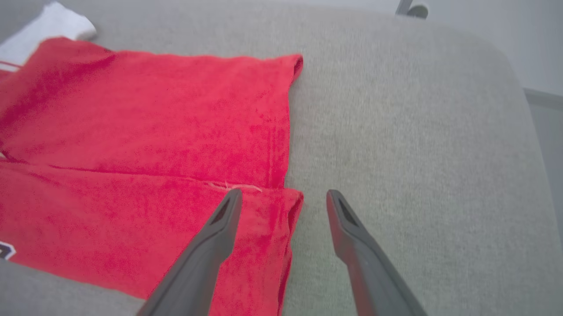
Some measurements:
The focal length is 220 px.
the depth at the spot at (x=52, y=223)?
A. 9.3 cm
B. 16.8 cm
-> B
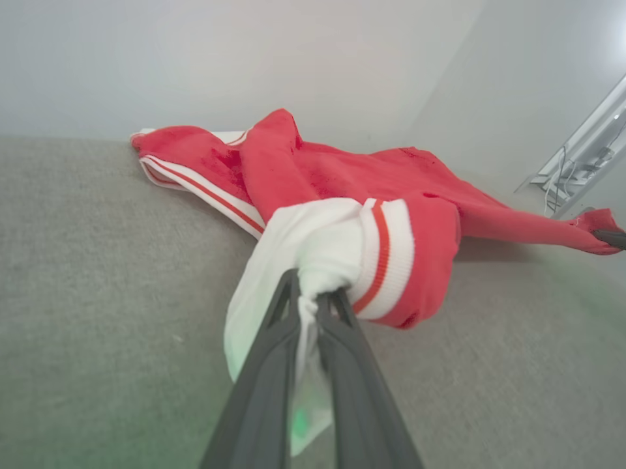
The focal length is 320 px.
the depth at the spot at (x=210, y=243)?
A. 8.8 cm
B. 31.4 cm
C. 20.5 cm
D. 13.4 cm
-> C
